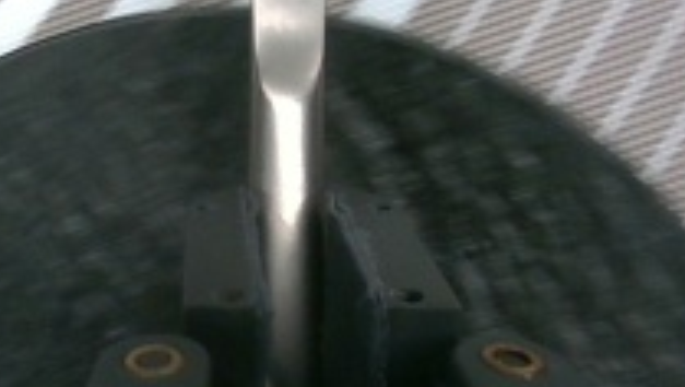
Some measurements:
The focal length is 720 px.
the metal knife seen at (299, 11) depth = 11.1 centimeters
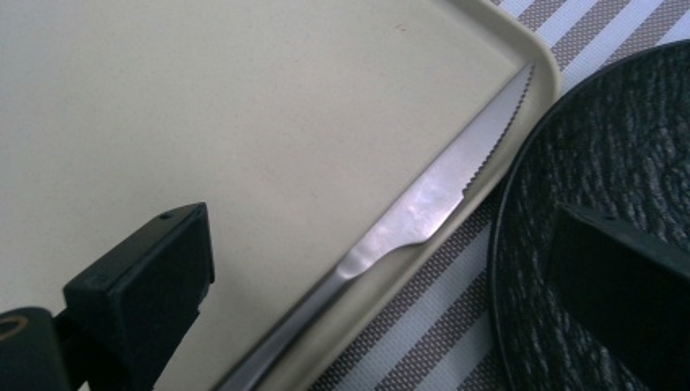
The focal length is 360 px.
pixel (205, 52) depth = 18.0 centimeters
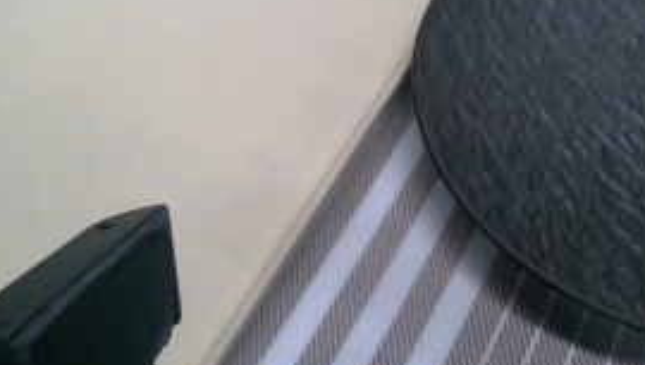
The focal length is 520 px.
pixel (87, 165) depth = 23.3 centimeters
